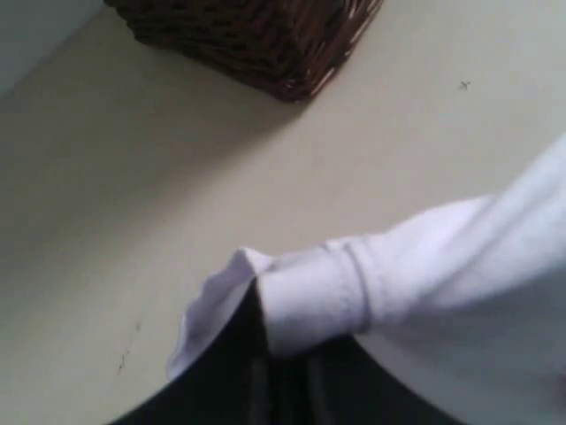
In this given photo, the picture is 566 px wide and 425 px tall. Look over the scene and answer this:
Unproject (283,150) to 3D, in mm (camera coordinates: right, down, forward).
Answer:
(2, -33, 346)

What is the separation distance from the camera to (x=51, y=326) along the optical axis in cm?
34.6

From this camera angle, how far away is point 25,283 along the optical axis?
1.223 feet

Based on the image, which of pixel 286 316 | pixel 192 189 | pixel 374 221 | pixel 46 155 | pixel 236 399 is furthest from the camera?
pixel 46 155

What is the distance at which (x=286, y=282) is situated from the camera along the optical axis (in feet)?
0.350

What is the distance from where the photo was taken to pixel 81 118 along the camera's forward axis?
0.438 m

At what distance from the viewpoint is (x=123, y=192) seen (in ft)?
1.250

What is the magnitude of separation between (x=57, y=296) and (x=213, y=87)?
0.221 m

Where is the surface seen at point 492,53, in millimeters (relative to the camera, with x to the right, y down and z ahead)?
(155, -102, 323)

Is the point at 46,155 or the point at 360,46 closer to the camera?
the point at 360,46

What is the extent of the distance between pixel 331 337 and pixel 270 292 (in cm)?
2.3

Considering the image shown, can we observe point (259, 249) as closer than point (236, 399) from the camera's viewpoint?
No

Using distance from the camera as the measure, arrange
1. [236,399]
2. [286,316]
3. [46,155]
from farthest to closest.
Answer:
[46,155] > [286,316] > [236,399]

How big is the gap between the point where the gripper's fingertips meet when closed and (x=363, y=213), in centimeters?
19.2

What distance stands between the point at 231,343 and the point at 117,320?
0.921 feet

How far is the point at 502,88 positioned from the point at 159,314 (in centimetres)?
29.4

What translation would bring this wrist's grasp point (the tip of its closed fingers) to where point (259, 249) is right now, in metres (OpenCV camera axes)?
(-0.017, 0.009, 0.197)

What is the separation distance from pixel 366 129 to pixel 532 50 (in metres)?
0.128

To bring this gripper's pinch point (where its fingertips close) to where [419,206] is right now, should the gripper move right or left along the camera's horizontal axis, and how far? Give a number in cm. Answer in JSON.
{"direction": "right", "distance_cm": 9.1}

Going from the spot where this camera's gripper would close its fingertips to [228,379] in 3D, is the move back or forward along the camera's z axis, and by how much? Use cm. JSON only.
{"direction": "back", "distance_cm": 5.0}

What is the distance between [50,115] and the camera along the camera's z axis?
1.494 ft

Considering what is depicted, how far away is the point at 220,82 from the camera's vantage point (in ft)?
1.309

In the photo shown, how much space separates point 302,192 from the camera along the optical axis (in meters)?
0.325

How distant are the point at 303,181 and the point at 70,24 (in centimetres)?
35.1

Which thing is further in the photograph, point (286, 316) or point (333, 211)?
point (333, 211)

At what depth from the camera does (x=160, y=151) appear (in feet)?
1.269

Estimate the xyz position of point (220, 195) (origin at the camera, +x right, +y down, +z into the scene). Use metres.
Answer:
(-0.048, 0.002, 0.347)
